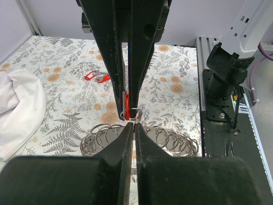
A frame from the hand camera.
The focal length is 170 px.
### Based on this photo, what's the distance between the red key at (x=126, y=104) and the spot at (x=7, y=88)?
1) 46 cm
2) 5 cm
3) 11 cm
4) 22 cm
1)

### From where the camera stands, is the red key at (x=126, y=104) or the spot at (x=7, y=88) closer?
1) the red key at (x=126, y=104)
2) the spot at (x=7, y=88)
1)

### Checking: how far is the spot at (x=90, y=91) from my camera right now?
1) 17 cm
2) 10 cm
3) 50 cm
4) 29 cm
3)

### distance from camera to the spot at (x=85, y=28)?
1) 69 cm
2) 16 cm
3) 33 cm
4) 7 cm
2)

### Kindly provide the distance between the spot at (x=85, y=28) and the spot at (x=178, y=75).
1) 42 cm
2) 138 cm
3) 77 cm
1)

